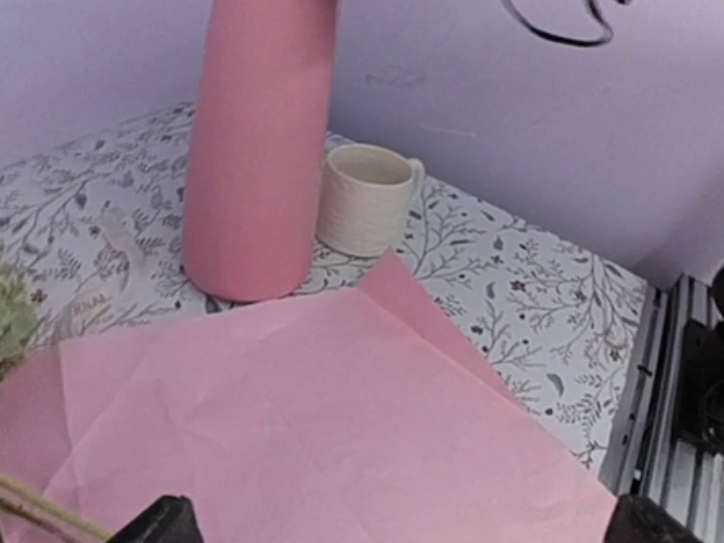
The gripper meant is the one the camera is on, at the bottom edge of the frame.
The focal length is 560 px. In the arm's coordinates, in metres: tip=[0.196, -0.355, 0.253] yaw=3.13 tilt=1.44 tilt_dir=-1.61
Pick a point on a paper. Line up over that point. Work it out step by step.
Paper: pixel (353, 460)
Spot straight below the gripper: below the image
Offset right in the image ≈ 0.020 m
Offset up in the image ≈ 0.178 m
Image right, in the arm's axes = (cos(yaw), sin(yaw)) = (cos(3.13), sin(3.13)) = (-1.000, 0.012)
Image up, in the arm's axes = (-sin(yaw), cos(yaw)) = (-0.012, -1.000)
Move = offset right * image right + offset up * image up = 0.020 * (-1.000, 0.012) + 0.178 * (-0.012, -1.000) = (-0.022, -0.178) m
Target = tip + move = (0.196, -0.355) + (-0.022, -0.178) = (0.174, -0.533) m
Length of the move = sqrt((-0.022)^2 + (-0.178)^2) = 0.179 m
Lined up to begin with (within 0.02 m)? 0.179 >= 0.02, so no
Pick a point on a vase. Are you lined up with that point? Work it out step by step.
Vase: pixel (263, 105)
Spot straight below the gripper: below the image
Offset right in the image ≈ -0.090 m
Offset up in the image ≈ 0.316 m
Image right, in the arm's axes = (cos(yaw), sin(yaw)) = (cos(3.13), sin(3.13)) = (-1.000, 0.012)
Image up, in the arm's axes = (-sin(yaw), cos(yaw)) = (-0.012, -1.000)
Move = offset right * image right + offset up * image up = -0.090 * (-1.000, 0.012) + 0.316 * (-0.012, -1.000) = (0.086, -0.317) m
Target = tip + move = (0.196, -0.355) + (0.086, -0.317) = (0.282, -0.672) m
Length of the move = sqrt(0.086^2 + (-0.317)^2) = 0.328 m
Lined up (within 0.02 m)? 0.328 >= 0.02, so no
